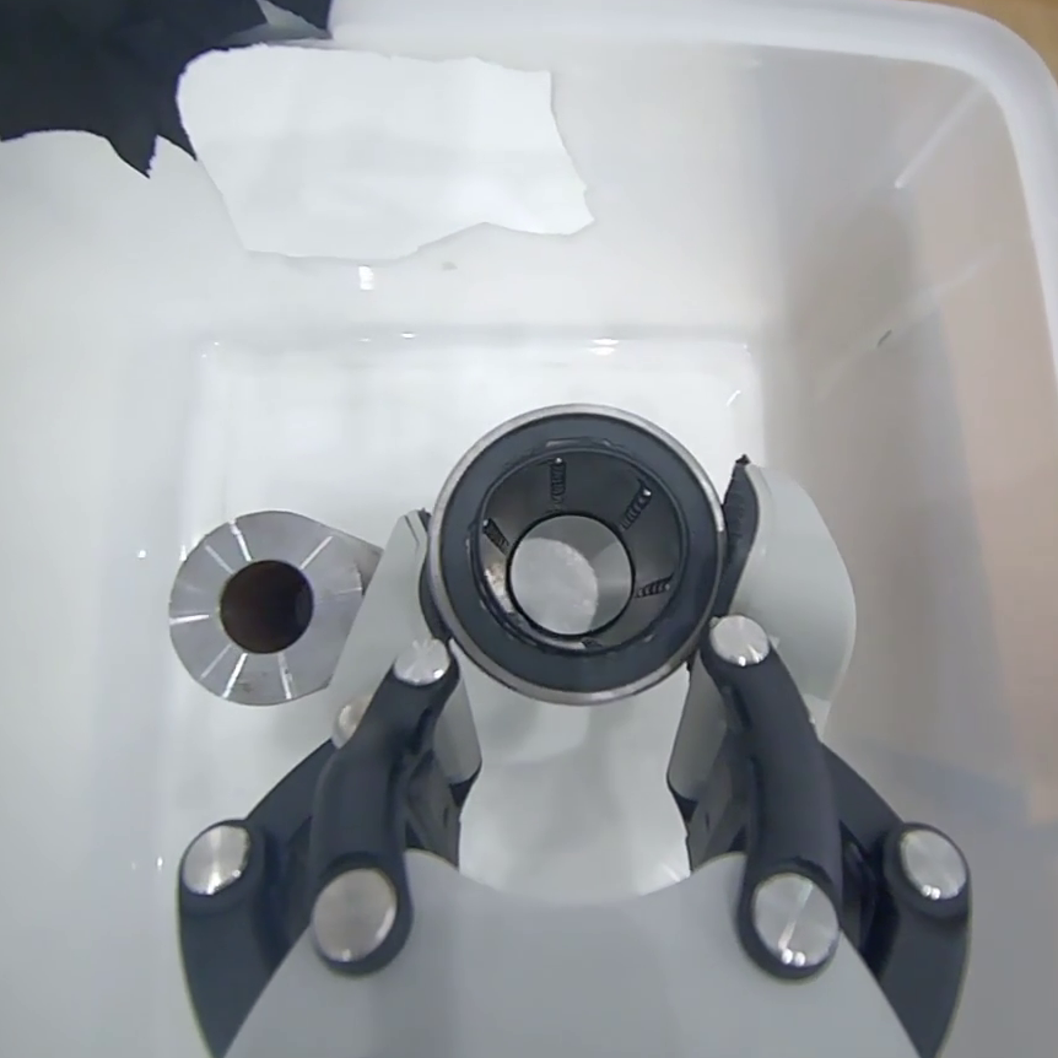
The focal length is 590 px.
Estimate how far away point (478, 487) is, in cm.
10.5
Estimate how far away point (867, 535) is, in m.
0.14
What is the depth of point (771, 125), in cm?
10.6
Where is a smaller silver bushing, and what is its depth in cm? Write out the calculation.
Position in the image: (263, 605)
Edge pixels: (225, 697), (299, 515)
Span in pixels = sqrt((299 - 225)^2 + (697 - 515)^2) = 196 px
Physical span ≈ 3.7 cm
Distance from the camera = focal length * physical span / span in pixels = 590 * 3.7 / 196 = 11.1 cm
